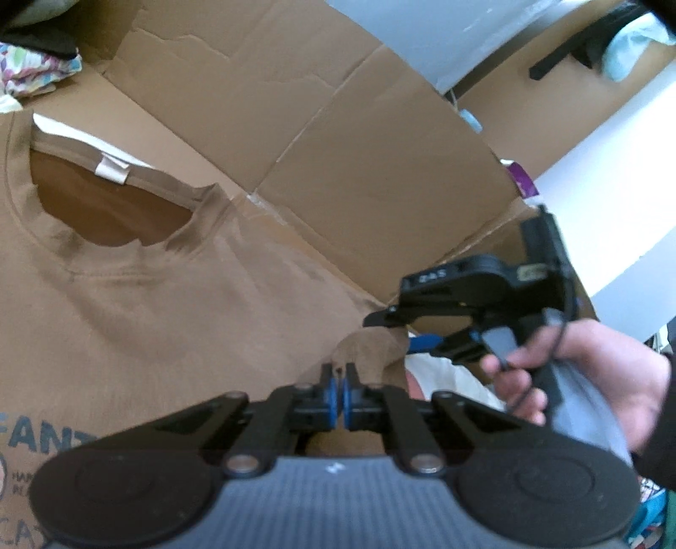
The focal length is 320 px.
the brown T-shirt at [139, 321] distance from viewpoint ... 15 centimeters
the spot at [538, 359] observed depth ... 17 centimeters
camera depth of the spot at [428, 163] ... 26 centimeters
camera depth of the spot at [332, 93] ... 24 centimeters
